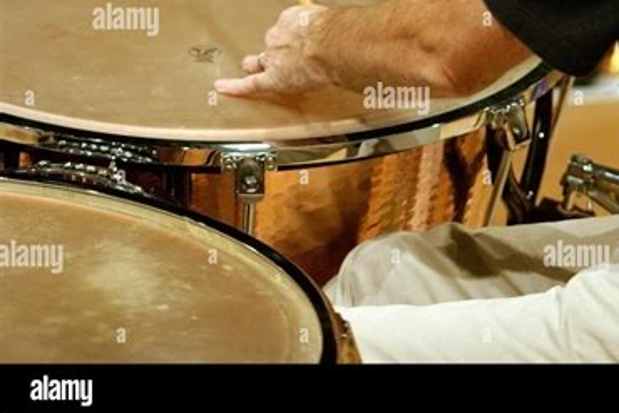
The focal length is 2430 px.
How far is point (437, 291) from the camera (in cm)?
286.3
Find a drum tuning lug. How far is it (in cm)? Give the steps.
Location: (248, 181)
Endpoints: (248, 154), (250, 233)
Span in the image = √((250 - 248)² + (233 - 154)²) = 79 px
Physical span ≈ 8.9 cm
Depth = focal length × physical span / span in the image = 2430 × 8.9 / 79 = 273.8 cm
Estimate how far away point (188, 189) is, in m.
2.785
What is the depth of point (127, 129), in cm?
278.1
